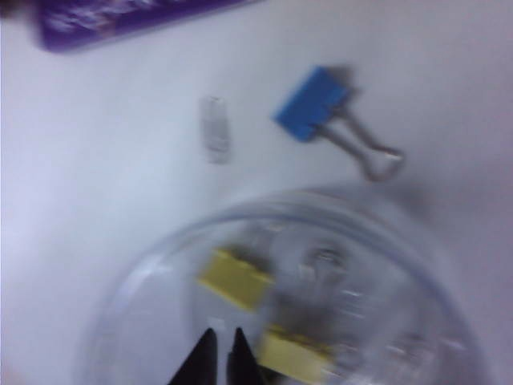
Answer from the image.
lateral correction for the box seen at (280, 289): right
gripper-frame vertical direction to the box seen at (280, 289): down
